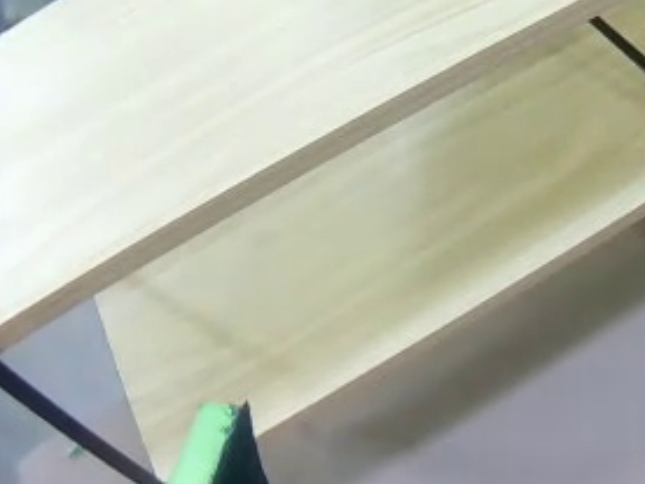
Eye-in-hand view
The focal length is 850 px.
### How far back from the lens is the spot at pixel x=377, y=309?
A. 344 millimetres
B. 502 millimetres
B.

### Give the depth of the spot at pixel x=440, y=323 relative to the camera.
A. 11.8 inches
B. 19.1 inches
B.

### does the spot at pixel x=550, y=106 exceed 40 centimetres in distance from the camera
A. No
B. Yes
B.

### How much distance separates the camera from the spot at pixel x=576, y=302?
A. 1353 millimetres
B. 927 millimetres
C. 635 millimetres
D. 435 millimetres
C.

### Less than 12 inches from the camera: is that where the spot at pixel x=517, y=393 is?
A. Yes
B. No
B.

